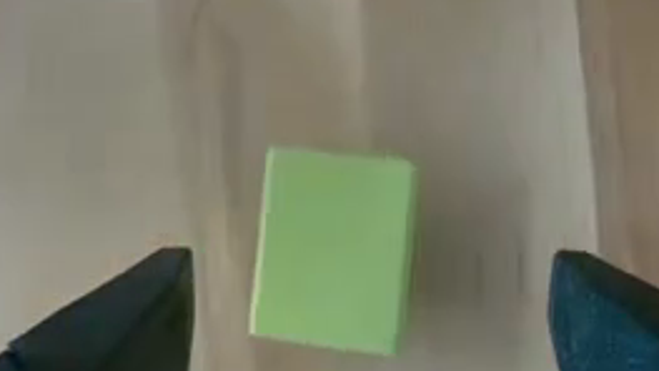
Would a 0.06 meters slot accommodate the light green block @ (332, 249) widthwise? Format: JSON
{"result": true}
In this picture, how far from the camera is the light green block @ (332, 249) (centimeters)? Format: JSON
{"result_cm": 14.8}
